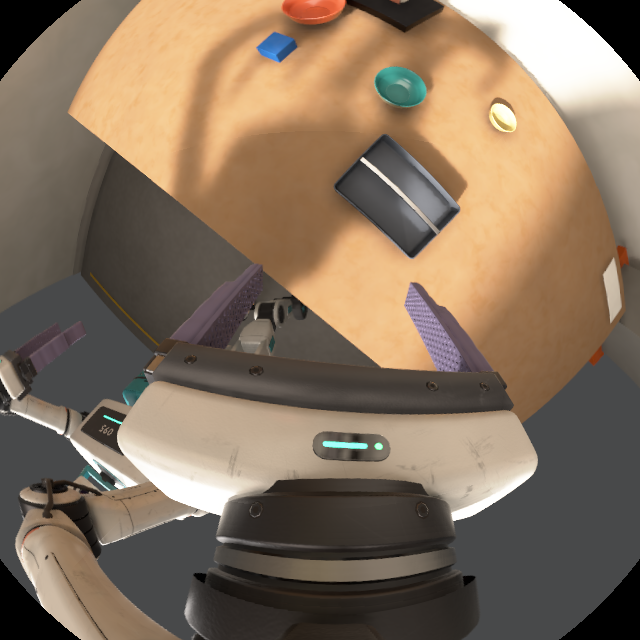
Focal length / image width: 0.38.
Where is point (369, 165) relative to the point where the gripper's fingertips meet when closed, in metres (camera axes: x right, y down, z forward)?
(0.077, -0.253, 0.167)

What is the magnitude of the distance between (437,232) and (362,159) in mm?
200

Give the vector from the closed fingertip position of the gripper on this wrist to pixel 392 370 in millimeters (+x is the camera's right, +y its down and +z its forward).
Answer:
(11, 48, -126)

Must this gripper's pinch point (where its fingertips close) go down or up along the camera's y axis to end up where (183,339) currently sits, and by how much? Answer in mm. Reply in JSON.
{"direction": "down", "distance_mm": 40}

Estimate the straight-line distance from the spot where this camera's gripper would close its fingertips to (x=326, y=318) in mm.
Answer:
393

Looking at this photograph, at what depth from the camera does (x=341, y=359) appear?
166.4 centimetres

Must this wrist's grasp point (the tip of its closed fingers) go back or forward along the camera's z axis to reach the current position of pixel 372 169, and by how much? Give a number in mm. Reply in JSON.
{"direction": "forward", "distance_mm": 170}

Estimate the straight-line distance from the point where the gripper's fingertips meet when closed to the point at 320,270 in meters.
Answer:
0.351

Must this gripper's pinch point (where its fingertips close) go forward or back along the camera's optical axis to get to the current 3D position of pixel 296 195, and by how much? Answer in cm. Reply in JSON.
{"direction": "forward", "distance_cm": 27.1}

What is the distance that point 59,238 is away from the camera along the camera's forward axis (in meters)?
1.105

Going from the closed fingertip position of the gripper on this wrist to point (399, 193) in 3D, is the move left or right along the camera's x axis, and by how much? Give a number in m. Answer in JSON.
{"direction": "right", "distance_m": 0.134}

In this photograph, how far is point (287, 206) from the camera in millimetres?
490

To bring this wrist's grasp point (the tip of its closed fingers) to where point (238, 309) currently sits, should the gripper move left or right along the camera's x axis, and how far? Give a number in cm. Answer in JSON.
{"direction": "left", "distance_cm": 6.7}

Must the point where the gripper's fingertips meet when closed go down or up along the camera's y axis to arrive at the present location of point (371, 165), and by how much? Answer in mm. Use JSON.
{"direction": "up", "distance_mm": 253}

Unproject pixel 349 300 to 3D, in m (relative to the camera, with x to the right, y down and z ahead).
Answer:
(0.070, -0.047, 0.570)

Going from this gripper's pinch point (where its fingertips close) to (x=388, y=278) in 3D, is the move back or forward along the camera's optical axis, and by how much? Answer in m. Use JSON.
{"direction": "forward", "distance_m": 0.330}

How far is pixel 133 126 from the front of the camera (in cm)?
39.3

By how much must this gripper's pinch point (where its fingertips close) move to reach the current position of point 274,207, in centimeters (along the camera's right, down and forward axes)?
(-11.6, -22.1, 28.7)
